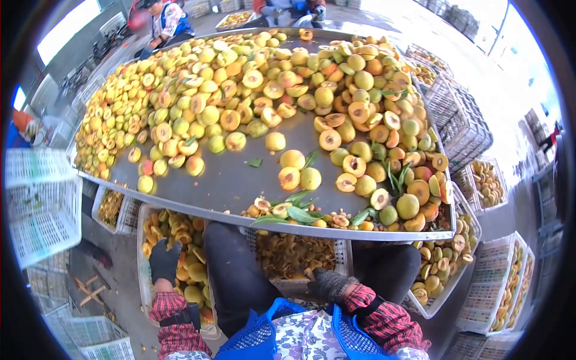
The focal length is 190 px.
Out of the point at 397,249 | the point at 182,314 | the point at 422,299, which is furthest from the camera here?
the point at 422,299

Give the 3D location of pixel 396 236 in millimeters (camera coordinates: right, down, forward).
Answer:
(266, 144, 376)

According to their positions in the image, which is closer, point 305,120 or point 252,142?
point 252,142

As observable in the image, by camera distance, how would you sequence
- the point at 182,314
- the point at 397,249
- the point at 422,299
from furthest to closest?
1. the point at 422,299
2. the point at 397,249
3. the point at 182,314

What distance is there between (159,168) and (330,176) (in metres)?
0.538

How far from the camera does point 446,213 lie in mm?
402

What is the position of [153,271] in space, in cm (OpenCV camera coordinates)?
(-31.2, 21.9, 30.3)

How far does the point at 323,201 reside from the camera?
467 millimetres

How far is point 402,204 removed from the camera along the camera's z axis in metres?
0.422

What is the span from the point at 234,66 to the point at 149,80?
54.3cm

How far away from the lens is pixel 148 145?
59.6 centimetres

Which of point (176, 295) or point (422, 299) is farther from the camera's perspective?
point (422, 299)

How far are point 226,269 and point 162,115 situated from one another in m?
0.551

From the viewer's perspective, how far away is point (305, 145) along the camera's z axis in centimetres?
62.1

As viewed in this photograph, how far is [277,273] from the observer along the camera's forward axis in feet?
2.194

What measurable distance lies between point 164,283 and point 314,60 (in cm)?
74.9

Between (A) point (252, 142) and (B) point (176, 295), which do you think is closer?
(B) point (176, 295)

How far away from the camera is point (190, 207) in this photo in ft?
1.403

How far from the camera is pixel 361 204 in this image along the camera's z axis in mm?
463

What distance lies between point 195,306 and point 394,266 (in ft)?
1.654

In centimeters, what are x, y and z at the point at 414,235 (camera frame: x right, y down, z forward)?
(32.2, 14.9, 37.0)

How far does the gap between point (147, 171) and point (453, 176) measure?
1501 millimetres

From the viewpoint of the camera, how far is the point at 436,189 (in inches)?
15.41
